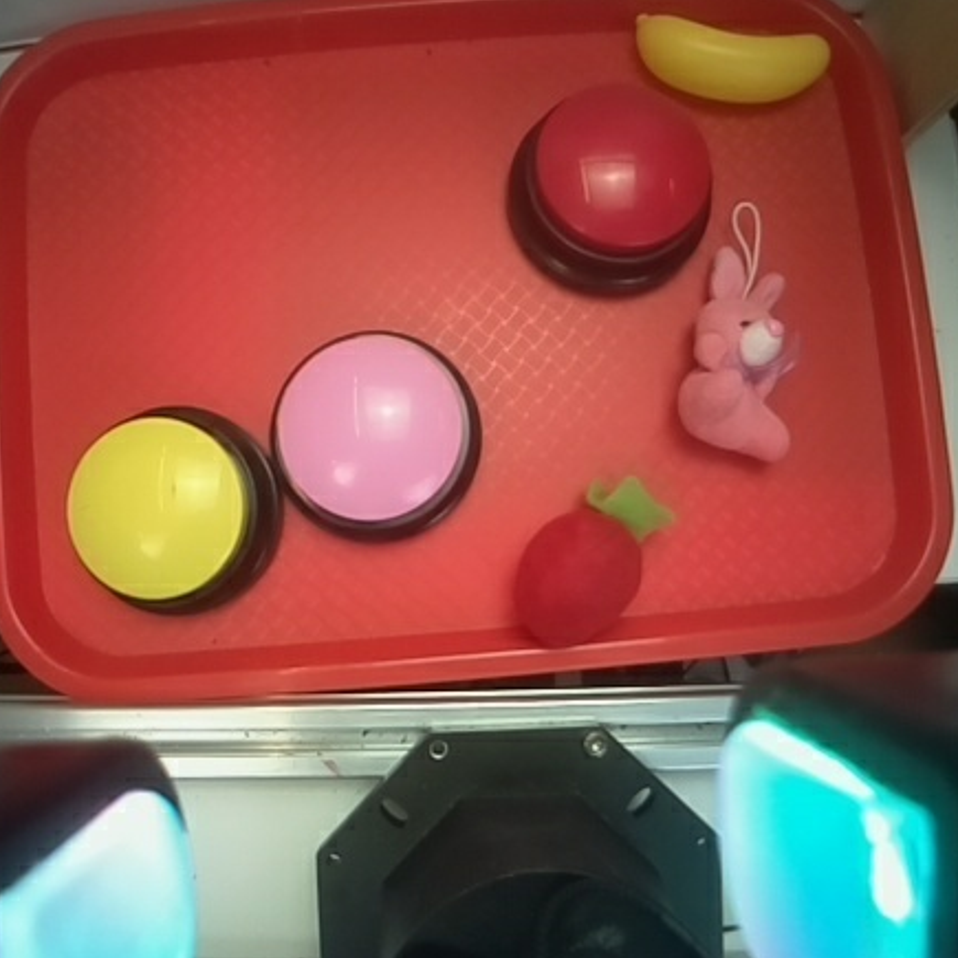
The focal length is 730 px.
1. If you measured from the camera, would the red tray or the yellow button seen at 157,507 be closer?
the yellow button
2. Quick one: depth of the yellow banana? I need it in mm.
313 millimeters
3. how far is the small pink plush animal seen at 736,364 from the red tray seen at 34,249 in real life
I need it in mm.
325 millimeters
4. How long is the red strawberry plush in actual size? I need it in mm.
73 millimeters
5. Tell me how far into the scene the small pink plush animal sits, measured from the camera. I need it in mm.
289 millimeters
